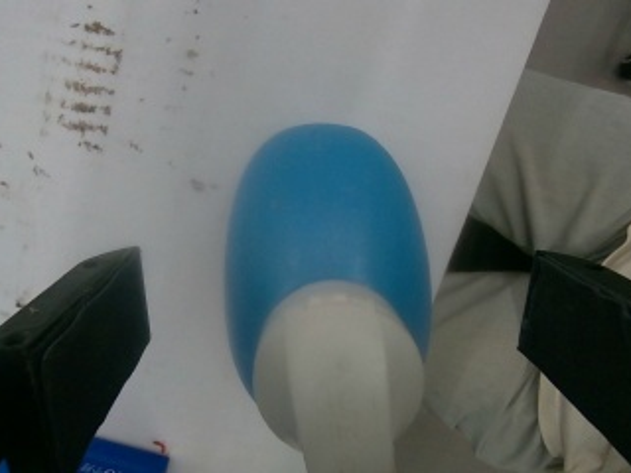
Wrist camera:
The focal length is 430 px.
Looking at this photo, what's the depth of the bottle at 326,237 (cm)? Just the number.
9.5
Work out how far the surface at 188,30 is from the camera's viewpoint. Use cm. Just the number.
23.6
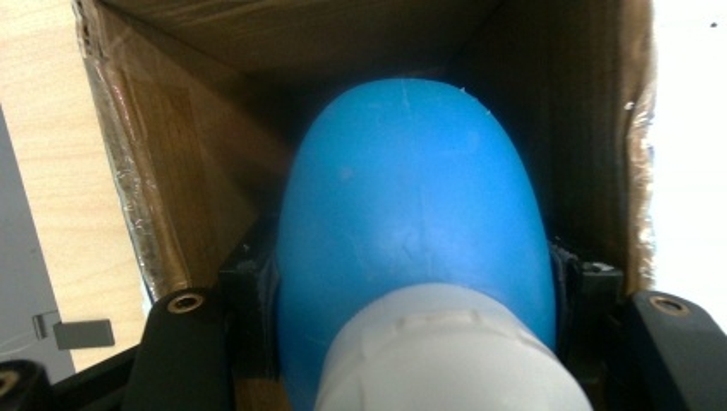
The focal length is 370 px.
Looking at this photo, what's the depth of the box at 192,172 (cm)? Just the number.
9.3
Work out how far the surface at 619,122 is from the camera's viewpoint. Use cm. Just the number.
6.8
